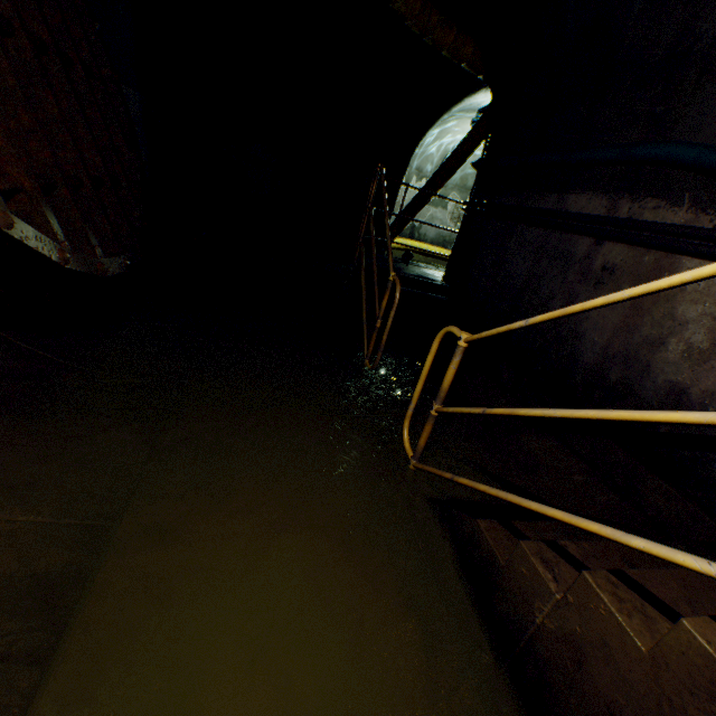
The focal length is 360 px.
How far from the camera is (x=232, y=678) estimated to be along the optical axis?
4.57 feet

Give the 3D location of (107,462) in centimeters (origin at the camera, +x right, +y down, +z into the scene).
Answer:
(-138, 58, 198)

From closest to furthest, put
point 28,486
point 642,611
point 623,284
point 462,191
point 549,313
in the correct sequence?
point 642,611, point 549,313, point 28,486, point 623,284, point 462,191

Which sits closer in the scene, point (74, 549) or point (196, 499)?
point (74, 549)

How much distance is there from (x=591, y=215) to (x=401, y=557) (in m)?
3.08

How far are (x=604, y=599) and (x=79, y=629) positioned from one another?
6.34 feet

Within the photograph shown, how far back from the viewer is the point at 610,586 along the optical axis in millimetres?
1223

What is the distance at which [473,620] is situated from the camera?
67.8 inches

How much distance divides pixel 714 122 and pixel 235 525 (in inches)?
151

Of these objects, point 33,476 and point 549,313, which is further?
point 33,476

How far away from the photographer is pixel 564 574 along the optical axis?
1434 millimetres

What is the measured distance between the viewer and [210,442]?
2.51 m

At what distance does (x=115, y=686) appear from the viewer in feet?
4.23

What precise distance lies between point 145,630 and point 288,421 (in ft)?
5.39

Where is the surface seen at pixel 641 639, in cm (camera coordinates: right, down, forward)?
(85, 84, 107)

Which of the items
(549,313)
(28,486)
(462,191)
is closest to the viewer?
(549,313)

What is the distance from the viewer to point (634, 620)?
3.70 ft

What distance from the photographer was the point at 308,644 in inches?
61.4

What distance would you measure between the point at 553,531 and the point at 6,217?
2.85 metres

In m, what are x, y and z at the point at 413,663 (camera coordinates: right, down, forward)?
(0.25, 1.37, 1.60)

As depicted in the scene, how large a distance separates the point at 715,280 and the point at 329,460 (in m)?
2.74

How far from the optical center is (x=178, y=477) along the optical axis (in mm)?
2178

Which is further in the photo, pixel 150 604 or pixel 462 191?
pixel 462 191
